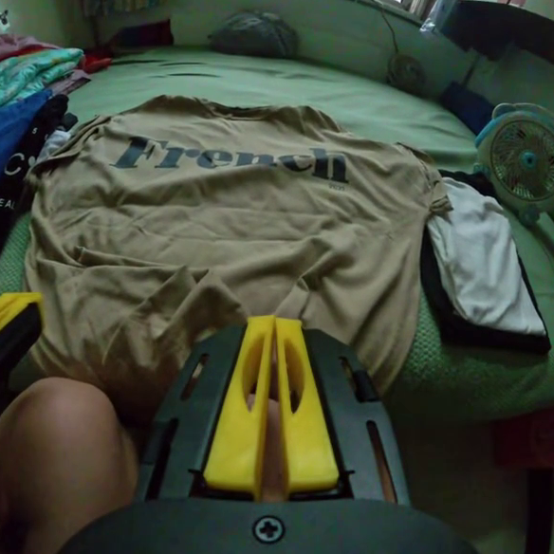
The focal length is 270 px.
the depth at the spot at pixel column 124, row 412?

Around 233 mm.

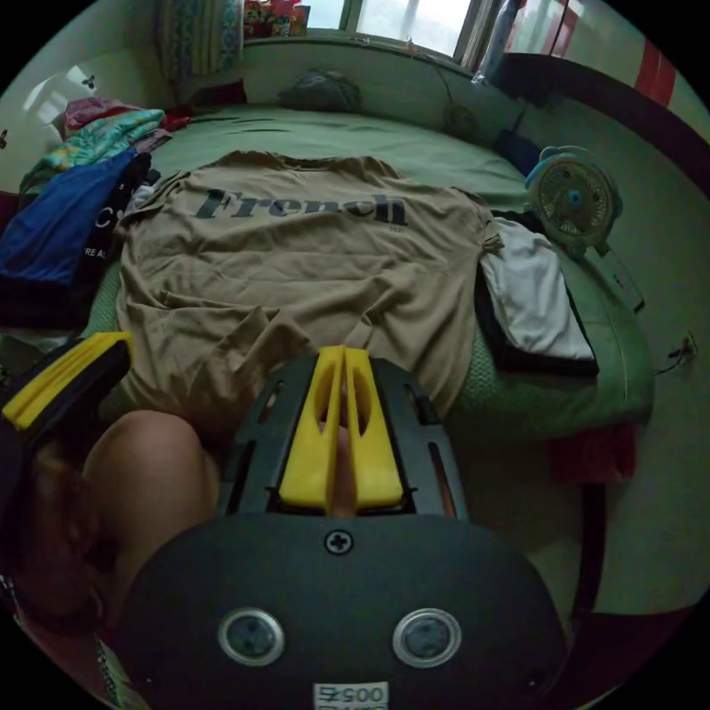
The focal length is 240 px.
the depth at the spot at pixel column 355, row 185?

Around 440 mm.

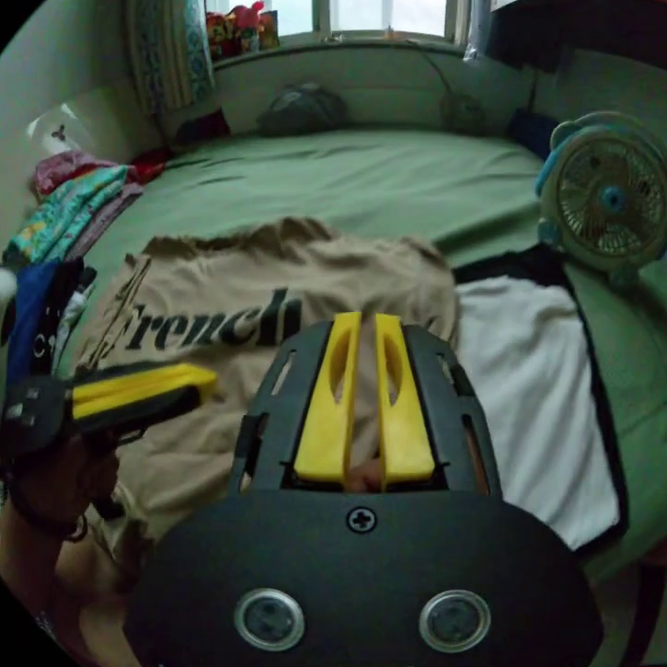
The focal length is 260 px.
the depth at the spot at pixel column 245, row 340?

Around 312 mm.

